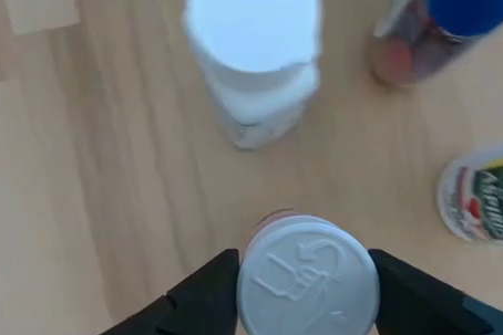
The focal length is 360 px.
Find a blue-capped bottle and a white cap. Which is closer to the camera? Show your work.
Blue-capped bottle: at (429, 29), depth ≈ 13.9 cm
White cap: at (309, 281), depth ≈ 9.2 cm
Depths: 9.2 < 13.9
Closer to the camera: white cap
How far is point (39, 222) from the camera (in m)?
0.22
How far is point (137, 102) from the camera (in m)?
0.23
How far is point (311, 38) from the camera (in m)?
0.11
